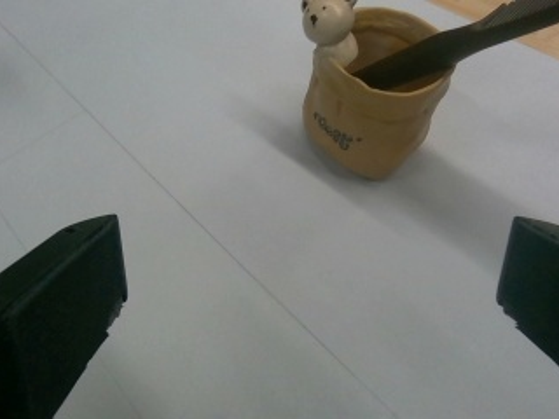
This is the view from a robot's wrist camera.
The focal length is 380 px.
Of the spot at column 75, row 219 and the spot at column 360, row 383, the one farther from the camera is the spot at column 75, row 219.
The real-world distance between the spot at column 530, row 346 and the spot at column 341, row 74 is approximately 17.6 cm.
Between the spot at column 360, row 383 and the spot at column 318, row 140, the distance is 15.0 cm.
The image puts the spot at column 278, row 142 at a depth of 27.9 cm.
The distance from the camera to the spot at column 530, row 346 comes out to 20.2 cm.
